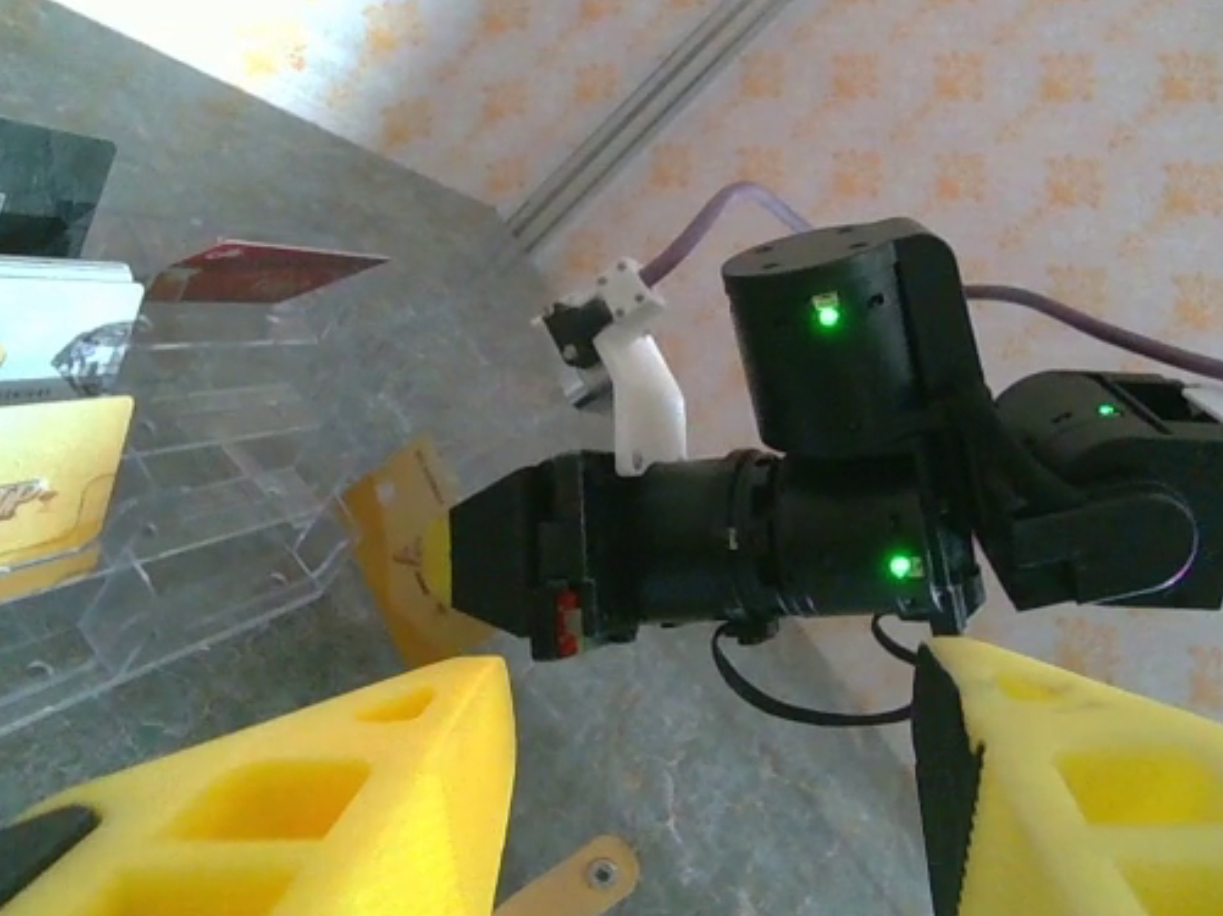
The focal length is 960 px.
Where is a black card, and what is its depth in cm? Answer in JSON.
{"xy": [23, 181], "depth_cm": 24.5}
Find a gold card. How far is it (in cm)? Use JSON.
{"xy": [28, 470], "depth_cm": 24.4}
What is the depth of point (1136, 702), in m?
0.076
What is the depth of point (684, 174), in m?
0.942
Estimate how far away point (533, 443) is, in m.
0.633
